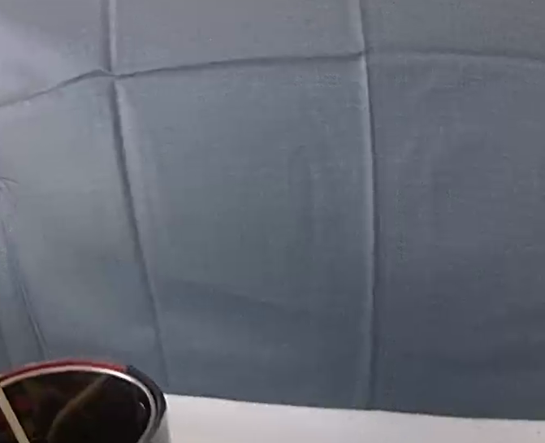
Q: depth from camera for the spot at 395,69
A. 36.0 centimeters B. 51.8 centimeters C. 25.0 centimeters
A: A
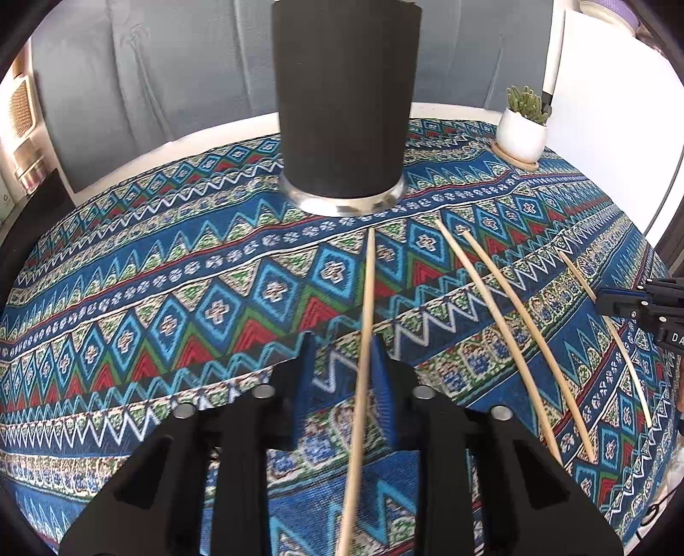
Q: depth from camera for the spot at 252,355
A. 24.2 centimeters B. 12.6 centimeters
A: B
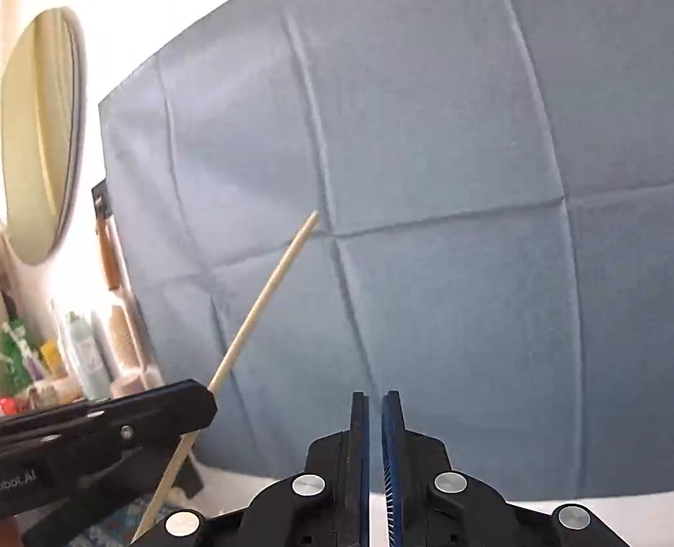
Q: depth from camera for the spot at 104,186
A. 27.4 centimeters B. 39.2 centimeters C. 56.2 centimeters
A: C
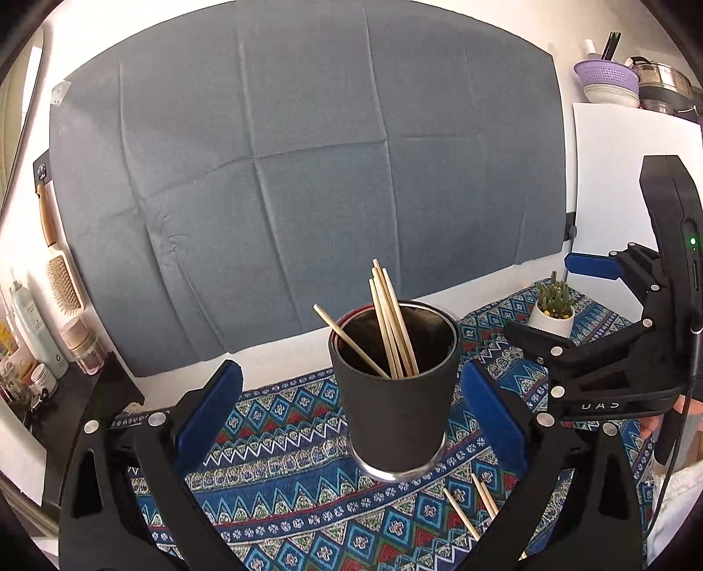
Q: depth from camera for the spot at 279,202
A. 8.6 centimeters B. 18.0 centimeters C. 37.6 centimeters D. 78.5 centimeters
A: C
